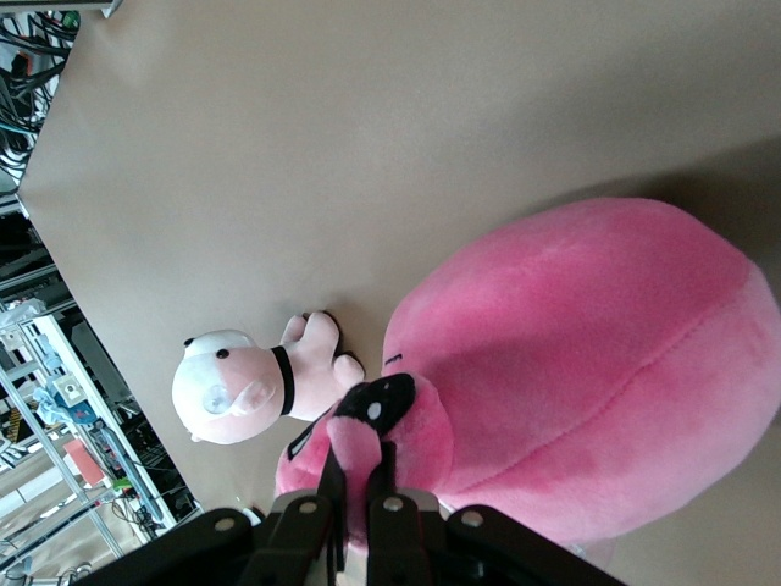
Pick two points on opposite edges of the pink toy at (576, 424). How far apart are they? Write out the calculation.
True size ≈ 13.7 cm
Opposite edges: (410, 294), (680, 506)
Size in pixels = √((680 − 410)² + (506 − 294)²) = 343 px
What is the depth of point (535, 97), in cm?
27.0
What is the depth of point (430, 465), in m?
0.146
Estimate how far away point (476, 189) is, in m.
0.323
